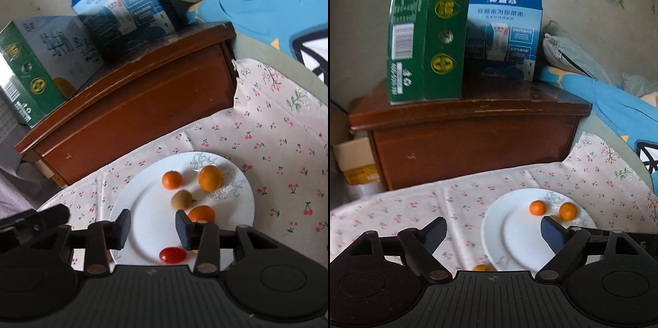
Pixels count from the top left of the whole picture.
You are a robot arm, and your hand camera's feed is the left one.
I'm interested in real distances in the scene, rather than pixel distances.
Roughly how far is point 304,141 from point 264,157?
0.069 metres

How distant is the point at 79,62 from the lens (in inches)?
13.92

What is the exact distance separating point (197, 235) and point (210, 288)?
1.89 inches

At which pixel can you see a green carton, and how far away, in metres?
[25,73], 0.231 metres

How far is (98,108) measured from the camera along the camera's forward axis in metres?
0.314

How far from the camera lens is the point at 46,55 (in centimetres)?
24.5

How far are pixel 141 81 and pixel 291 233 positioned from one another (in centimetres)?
31.2

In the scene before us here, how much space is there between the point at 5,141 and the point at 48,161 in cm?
29.8

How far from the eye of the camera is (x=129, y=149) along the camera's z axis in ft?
1.274

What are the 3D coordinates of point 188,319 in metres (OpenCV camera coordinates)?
(0.007, 0.039, 0.035)

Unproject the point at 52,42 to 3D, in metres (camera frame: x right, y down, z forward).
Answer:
(-0.216, -0.245, 0.264)

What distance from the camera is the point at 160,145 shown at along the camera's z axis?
1.201 feet

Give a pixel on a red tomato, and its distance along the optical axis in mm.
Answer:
(172, 255), 188 mm

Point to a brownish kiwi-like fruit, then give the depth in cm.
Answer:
(181, 200), 23.0 cm

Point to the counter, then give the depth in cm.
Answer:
(293, 156), 22.0 cm

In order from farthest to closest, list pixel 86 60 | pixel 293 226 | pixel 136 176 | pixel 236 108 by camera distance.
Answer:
pixel 86 60
pixel 236 108
pixel 136 176
pixel 293 226

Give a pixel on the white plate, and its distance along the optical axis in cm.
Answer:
[133, 201], 28.5 cm

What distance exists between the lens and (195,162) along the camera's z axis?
0.284 metres

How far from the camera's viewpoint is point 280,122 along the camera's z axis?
0.782 feet

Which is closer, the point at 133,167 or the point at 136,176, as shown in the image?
the point at 136,176

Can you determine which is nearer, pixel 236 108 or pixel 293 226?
pixel 293 226

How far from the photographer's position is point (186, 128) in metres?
0.361

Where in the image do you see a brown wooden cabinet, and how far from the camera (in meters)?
(144, 101), 0.325 meters
